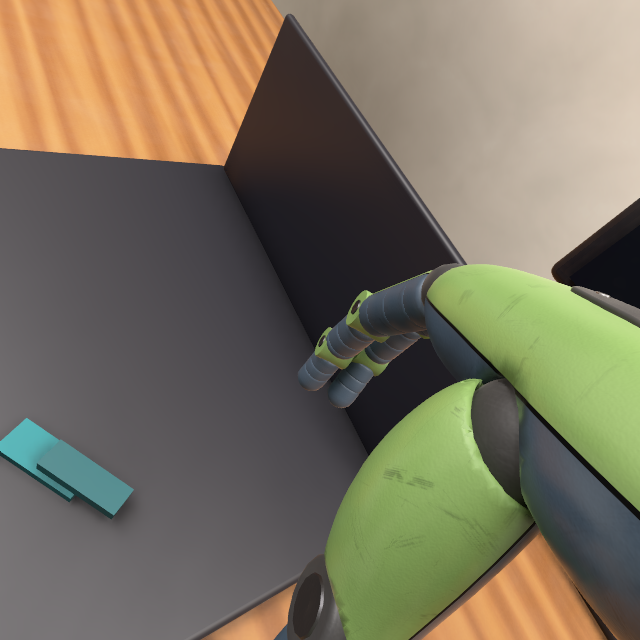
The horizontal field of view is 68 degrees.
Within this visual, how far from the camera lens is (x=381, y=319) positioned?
0.161 m

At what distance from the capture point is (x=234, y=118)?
70.5 cm

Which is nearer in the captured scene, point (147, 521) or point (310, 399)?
point (147, 521)

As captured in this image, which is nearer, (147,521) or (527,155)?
(147,521)

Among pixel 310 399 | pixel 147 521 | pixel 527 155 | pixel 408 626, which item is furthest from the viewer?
pixel 527 155

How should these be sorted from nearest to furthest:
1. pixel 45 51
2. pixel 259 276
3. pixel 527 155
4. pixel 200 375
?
pixel 200 375
pixel 259 276
pixel 45 51
pixel 527 155

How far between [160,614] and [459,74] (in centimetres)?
157.6

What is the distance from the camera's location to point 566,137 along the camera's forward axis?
1.233 meters

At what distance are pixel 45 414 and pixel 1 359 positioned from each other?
0.179 feet

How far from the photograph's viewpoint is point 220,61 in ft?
2.560

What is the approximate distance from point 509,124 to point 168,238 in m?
1.204

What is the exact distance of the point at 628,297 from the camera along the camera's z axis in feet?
1.533

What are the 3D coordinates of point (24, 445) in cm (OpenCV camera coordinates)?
(-20.0, 8.5, 31.8)

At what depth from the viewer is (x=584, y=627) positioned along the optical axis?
1.583ft

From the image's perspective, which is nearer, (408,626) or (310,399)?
(408,626)

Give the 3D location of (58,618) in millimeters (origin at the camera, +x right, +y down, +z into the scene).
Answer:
(-158, 180, 283)

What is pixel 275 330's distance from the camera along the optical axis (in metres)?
0.490

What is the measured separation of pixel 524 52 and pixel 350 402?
1.423 meters

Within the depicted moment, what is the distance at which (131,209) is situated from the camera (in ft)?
1.609

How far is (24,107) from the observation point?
52.0 cm

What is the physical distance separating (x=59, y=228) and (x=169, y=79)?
36.1 cm

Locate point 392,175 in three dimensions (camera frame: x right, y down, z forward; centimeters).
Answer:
(5.9, -11.8, 38.4)

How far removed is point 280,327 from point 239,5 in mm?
787
